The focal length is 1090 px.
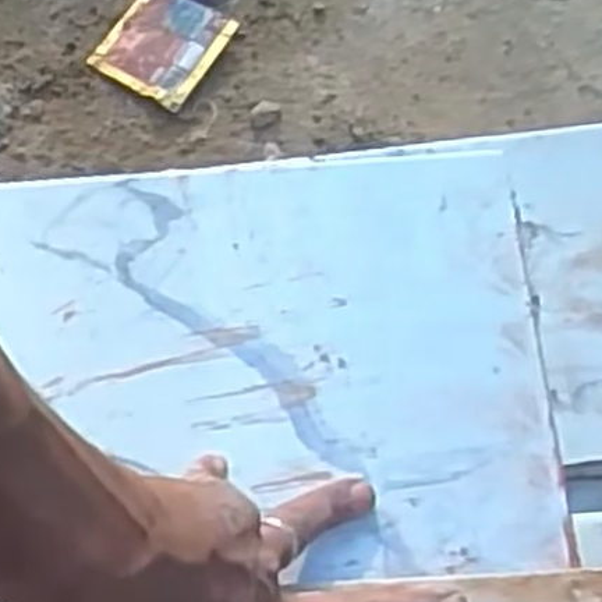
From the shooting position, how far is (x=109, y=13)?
0.809 metres

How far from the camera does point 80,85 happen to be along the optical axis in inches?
30.85

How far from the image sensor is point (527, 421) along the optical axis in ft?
1.600

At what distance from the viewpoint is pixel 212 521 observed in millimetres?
382

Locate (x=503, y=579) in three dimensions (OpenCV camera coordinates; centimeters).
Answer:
(7.9, 10.9, 46.2)

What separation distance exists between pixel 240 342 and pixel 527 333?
0.415ft

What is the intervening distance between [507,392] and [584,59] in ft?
1.342

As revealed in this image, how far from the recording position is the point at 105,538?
0.318 metres

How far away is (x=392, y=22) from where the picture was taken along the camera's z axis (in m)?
0.818

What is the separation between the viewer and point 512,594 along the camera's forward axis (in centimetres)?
46.0

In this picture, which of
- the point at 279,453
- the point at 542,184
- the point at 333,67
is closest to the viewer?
the point at 279,453

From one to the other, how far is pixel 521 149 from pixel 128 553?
29.5 centimetres

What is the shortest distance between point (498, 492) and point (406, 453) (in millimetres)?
40

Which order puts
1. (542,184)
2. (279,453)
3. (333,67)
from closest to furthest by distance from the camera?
(279,453), (542,184), (333,67)

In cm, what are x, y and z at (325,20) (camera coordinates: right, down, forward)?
(1.9, -21.4, 81.6)

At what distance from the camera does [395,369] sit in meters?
0.490

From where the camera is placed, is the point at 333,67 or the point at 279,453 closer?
the point at 279,453

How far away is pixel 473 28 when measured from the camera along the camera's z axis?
81.9cm

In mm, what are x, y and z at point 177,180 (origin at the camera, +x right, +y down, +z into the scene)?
(-58, -57, 511)

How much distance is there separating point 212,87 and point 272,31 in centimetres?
6.8

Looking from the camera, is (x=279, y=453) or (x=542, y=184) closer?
(x=279, y=453)

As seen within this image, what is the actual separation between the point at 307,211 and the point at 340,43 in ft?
1.106
